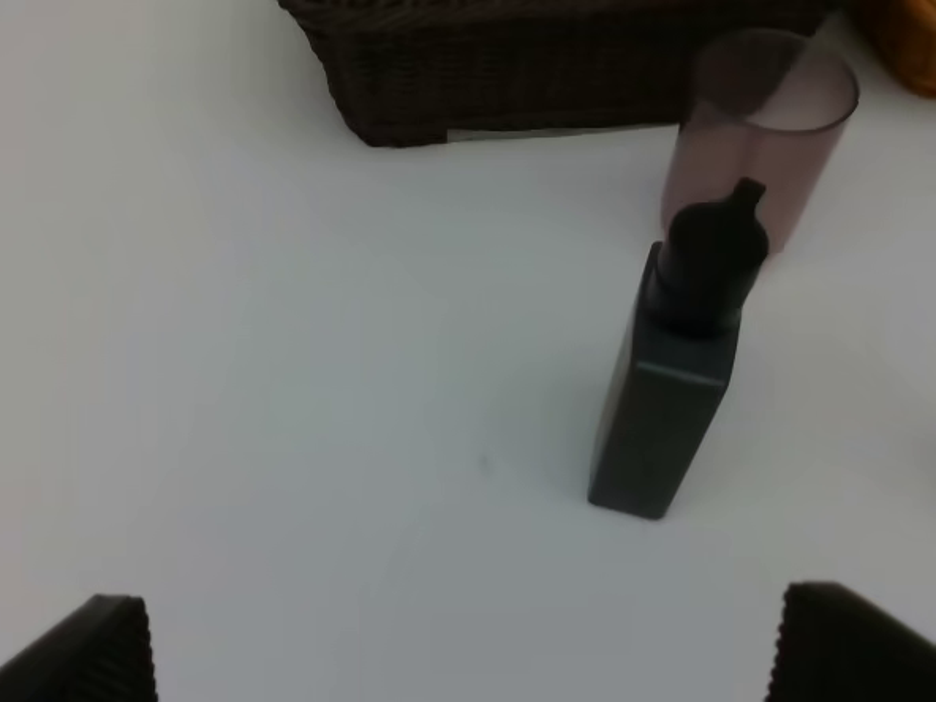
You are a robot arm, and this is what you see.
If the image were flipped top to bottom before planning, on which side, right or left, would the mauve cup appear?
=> Right
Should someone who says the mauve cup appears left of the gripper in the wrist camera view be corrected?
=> Yes
